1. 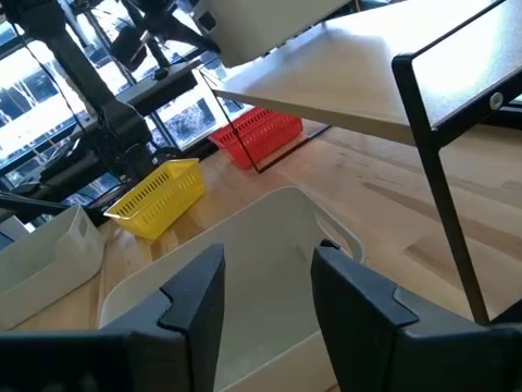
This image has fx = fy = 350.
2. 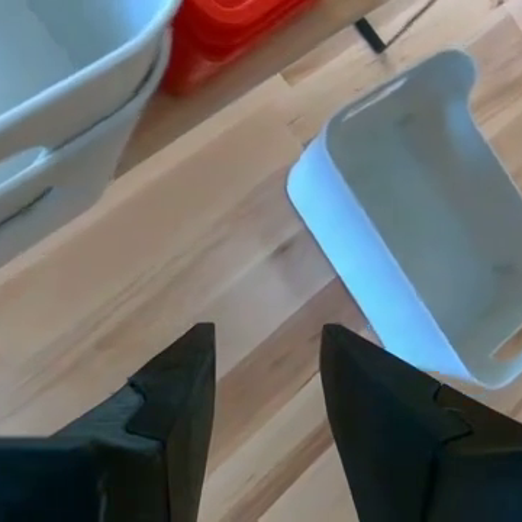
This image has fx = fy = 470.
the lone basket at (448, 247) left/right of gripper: Right
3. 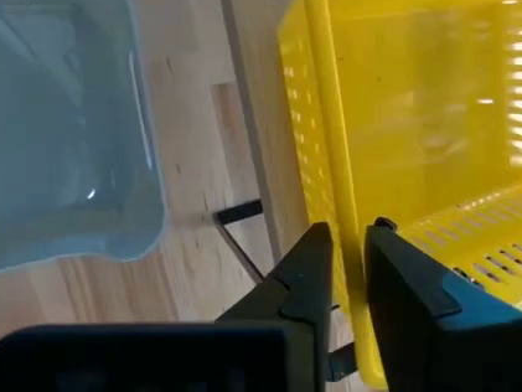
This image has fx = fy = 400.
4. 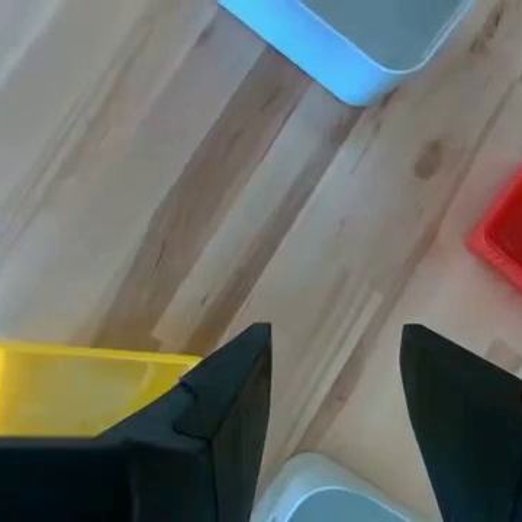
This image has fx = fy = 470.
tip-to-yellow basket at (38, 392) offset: 7.5 inches to the left; 5.3 inches down; 6.8 inches forward
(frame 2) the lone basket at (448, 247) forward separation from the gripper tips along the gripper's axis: 10.5 inches
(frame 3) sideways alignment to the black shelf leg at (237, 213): 2.6 inches to the left
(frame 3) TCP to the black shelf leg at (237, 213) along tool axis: 6.8 inches
